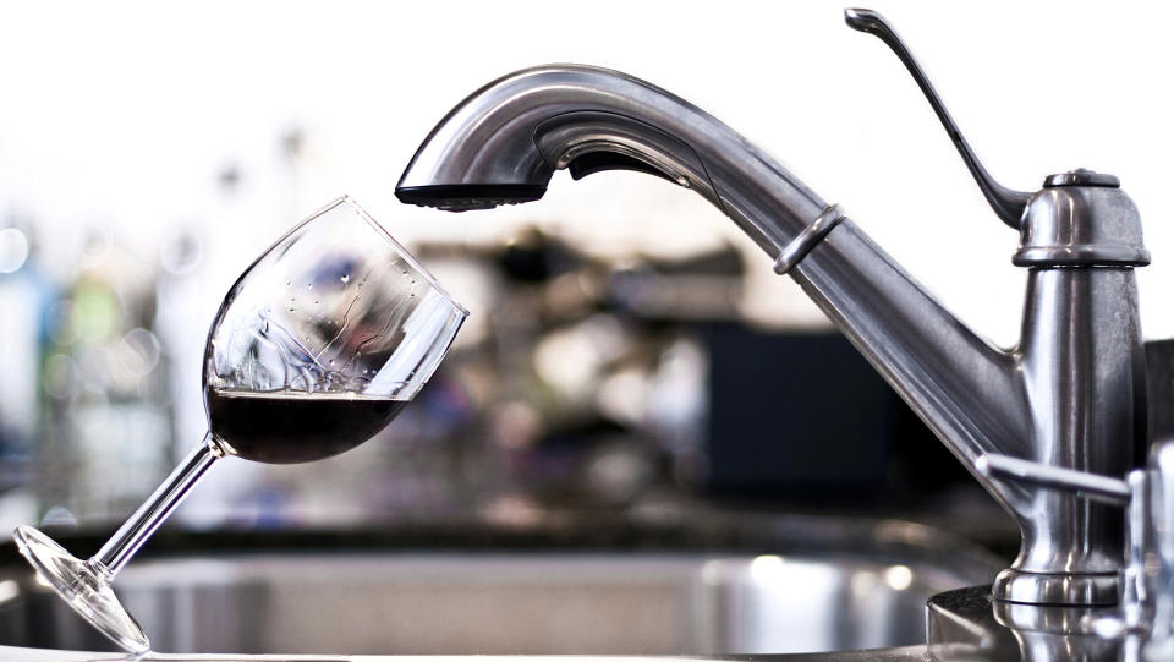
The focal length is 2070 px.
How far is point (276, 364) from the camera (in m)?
0.826
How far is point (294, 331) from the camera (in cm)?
82.6
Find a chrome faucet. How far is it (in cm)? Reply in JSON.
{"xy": [873, 291], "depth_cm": 78.5}
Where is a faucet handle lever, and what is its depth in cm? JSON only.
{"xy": [986, 182], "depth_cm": 80.7}
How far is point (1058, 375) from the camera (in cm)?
78.6
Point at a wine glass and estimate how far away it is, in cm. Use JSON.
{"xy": [285, 381], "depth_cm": 82.6}
